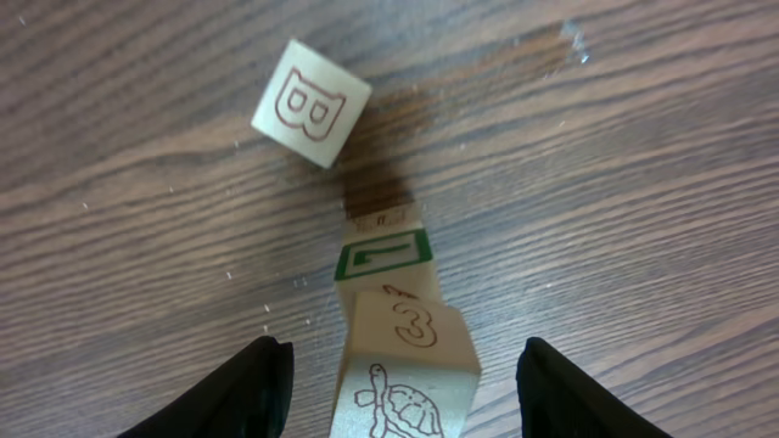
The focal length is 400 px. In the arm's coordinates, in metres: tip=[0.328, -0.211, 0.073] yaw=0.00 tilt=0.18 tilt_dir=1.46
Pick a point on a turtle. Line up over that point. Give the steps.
Turtle: pixel (407, 415)
Where the gripper would land: (386, 359)
Offset right in the image ≈ 0.004 m
Offset up in the image ≈ -0.007 m
Image right, in the arm's axes = (cos(yaw), sin(yaw)) = (cos(0.00), sin(0.00)) = (1.000, 0.000)
Image up, in the arm's axes = (-sin(yaw), cos(yaw)) = (0.000, 1.000)
Move = offset right * image right + offset up * image up = 0.004 * (1.000, 0.000) + (-0.007) * (0.000, 1.000) = (0.004, -0.007) m
Goal = tip + move = (0.328, -0.211) + (0.004, -0.007) = (0.332, -0.218) m
Length of the move = sqrt(0.004^2 + (-0.007)^2) = 0.008 m
Lined up already (within 0.02 m)? 0.008 < 0.02, so yes
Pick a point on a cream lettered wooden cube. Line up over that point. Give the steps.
Cream lettered wooden cube: pixel (314, 97)
Where the gripper would land: (386, 359)
Offset right in the image ≈ -0.023 m
Offset up in the image ≈ 0.061 m
Image right, in the arm's axes = (cos(yaw), sin(yaw)) = (cos(0.00), sin(0.00)) = (1.000, 0.000)
Image up, in the arm's axes = (-sin(yaw), cos(yaw)) = (0.000, 1.000)
Move = offset right * image right + offset up * image up = -0.023 * (1.000, 0.000) + 0.061 * (0.000, 1.000) = (-0.023, 0.061) m
Goal = tip + move = (0.328, -0.211) + (-0.023, 0.061) = (0.305, -0.150) m
Length of the move = sqrt((-0.023)^2 + 0.061^2) = 0.065 m
Lined up already (within 0.02 m)? 0.065 >= 0.02, so no
